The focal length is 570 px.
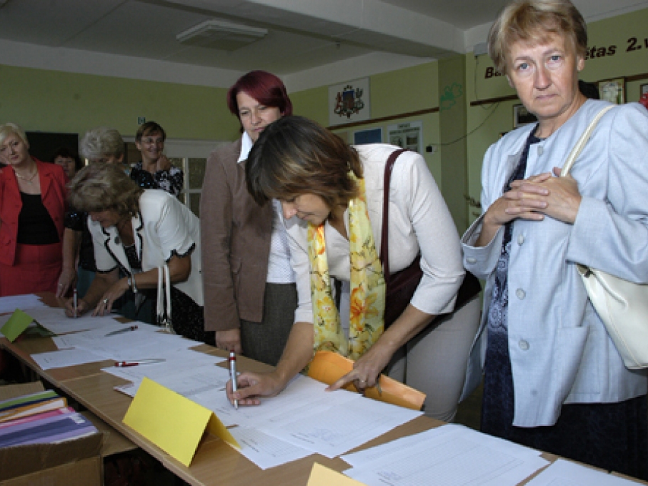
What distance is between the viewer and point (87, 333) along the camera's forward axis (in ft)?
7.34

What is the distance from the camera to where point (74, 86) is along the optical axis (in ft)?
21.6

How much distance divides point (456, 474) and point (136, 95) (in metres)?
7.08

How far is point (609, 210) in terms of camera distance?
1.06 metres

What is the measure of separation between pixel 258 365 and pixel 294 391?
0.31 m

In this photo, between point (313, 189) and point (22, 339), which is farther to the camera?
point (22, 339)

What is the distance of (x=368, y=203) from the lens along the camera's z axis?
1466 mm

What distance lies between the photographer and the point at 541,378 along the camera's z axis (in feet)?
3.76

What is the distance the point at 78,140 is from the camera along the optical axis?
6603mm

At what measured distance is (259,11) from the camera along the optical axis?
4373 millimetres

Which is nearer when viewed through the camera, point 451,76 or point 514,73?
point 514,73

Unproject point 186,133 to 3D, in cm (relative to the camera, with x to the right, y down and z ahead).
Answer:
(-186, -149, 765)

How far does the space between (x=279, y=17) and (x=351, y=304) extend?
12.1 ft

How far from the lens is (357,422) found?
1173mm

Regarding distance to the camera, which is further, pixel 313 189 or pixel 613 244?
pixel 313 189

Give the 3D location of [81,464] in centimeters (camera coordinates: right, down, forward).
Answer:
(-48, 43, 111)

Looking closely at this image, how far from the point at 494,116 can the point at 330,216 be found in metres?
5.06

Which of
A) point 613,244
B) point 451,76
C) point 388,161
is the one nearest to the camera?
point 613,244

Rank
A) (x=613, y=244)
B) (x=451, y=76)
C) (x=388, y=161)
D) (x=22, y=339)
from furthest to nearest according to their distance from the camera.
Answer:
(x=451, y=76)
(x=22, y=339)
(x=388, y=161)
(x=613, y=244)

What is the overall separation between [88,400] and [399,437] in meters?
0.82

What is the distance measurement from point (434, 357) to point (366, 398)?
1.04 feet

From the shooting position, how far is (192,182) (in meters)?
7.84

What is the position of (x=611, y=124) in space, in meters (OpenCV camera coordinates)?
(0.55, -0.23, 1.10)
